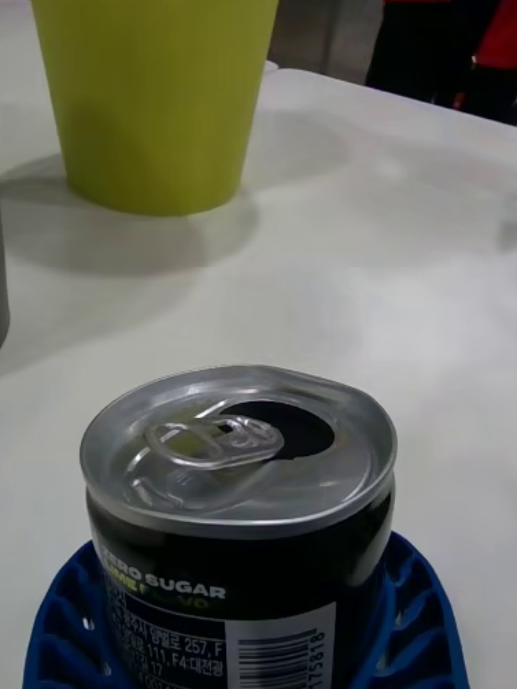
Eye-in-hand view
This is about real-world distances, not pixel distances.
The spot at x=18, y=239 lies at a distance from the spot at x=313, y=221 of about 0.24 metres.
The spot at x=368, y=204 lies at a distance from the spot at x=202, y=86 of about 0.20 metres.
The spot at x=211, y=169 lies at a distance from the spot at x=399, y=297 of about 0.18 metres.
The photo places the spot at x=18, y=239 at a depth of 0.39 metres.
